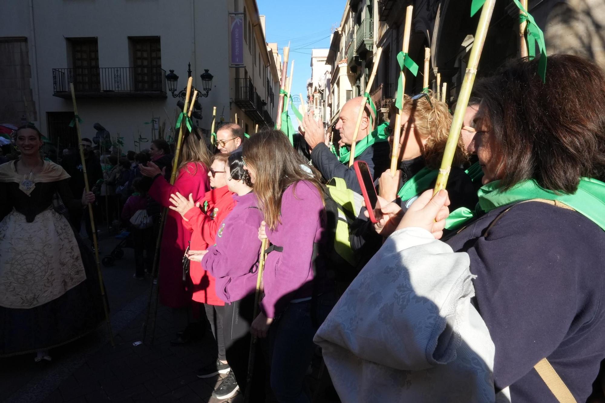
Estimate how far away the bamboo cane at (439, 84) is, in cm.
333.9
